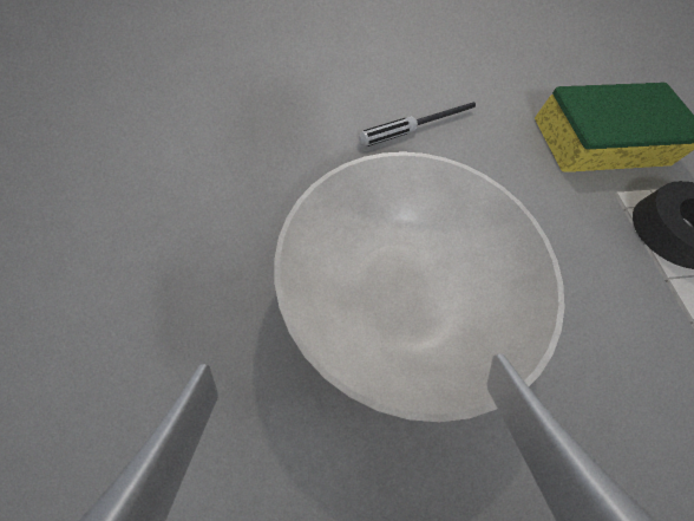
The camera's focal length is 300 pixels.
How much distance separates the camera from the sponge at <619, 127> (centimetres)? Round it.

24 cm

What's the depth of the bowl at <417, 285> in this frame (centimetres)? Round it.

20 cm

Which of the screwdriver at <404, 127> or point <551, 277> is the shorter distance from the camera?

point <551, 277>

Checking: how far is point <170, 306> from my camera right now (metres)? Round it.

0.19 m

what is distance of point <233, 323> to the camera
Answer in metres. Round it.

0.19 m

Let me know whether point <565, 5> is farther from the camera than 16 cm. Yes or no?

yes

